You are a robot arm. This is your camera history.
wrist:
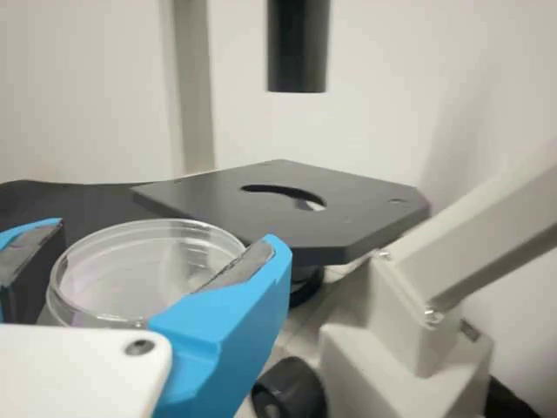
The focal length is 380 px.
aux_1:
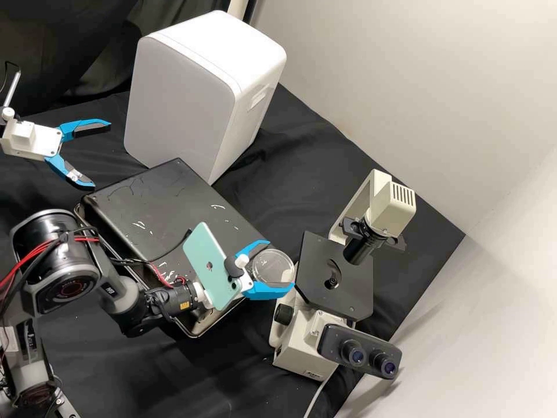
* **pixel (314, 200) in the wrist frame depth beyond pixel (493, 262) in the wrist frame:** 12.4 centimeters
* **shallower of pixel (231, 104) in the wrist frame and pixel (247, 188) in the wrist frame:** pixel (247, 188) in the wrist frame
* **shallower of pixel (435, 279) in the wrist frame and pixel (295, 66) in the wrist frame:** pixel (435, 279) in the wrist frame
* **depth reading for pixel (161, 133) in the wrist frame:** 103.2 centimeters
